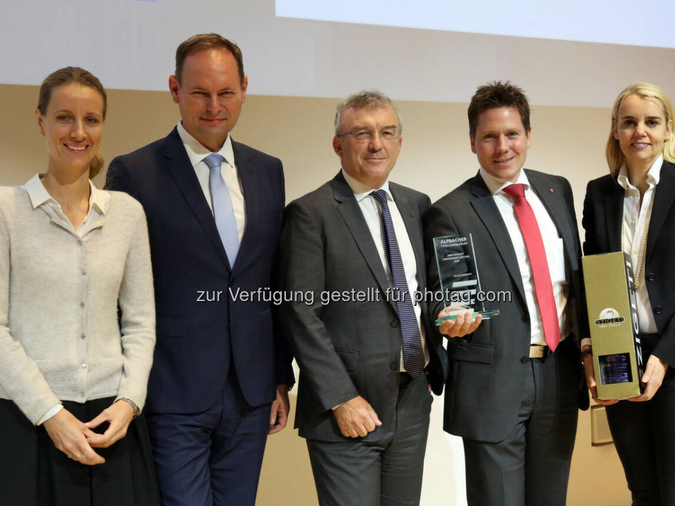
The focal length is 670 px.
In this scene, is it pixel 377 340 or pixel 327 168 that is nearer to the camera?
pixel 377 340

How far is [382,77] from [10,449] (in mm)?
2137

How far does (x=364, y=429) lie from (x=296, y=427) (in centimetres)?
26

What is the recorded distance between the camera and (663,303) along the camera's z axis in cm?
211

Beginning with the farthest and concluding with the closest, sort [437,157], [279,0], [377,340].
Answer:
[437,157] → [279,0] → [377,340]

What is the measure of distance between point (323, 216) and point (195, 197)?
0.38 metres

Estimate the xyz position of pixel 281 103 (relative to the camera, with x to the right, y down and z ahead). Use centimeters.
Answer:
(-24, -65, 293)

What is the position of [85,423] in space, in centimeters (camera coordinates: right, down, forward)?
(-62, 42, 167)

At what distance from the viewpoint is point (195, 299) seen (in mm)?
1941

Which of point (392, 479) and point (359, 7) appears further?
point (359, 7)

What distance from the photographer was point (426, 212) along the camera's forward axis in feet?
7.20

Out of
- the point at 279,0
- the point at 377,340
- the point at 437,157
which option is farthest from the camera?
the point at 437,157

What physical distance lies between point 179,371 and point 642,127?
5.41 ft

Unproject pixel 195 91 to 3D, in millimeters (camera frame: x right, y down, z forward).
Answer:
(-414, -471, 1971)

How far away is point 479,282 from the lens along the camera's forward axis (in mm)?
2009

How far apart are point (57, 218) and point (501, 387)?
1.33 meters

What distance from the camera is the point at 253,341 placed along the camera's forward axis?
2.01 m

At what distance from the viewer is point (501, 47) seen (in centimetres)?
330

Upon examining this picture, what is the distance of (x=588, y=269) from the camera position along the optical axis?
202 centimetres

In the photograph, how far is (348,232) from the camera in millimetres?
2006

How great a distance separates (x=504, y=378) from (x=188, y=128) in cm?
122

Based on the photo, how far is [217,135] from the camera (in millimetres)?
2005

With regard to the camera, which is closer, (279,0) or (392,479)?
(392,479)
